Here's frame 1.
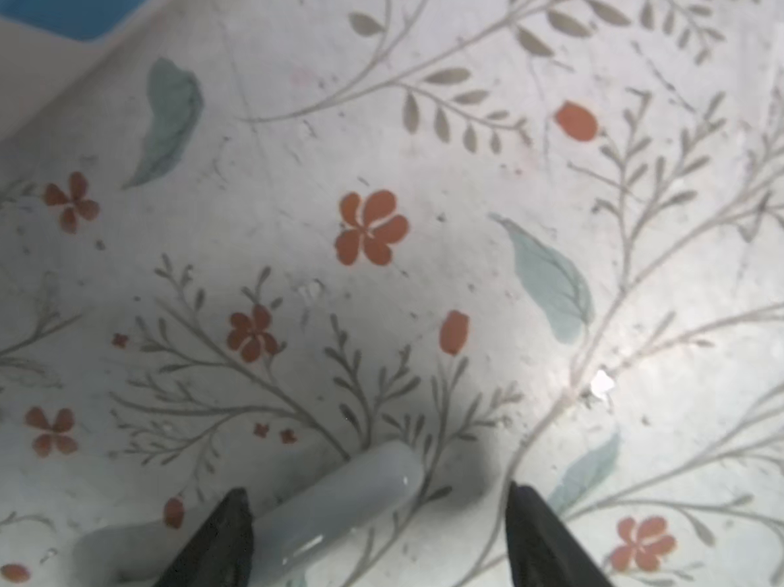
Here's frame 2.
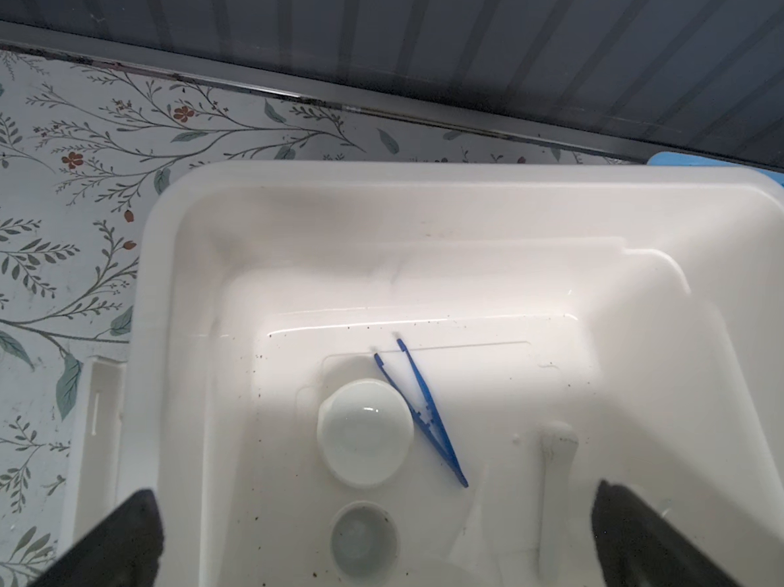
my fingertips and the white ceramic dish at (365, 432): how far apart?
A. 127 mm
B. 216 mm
B
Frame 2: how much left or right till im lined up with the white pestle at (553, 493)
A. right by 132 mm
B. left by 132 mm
A
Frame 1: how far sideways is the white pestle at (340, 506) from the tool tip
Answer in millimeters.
left by 8 mm
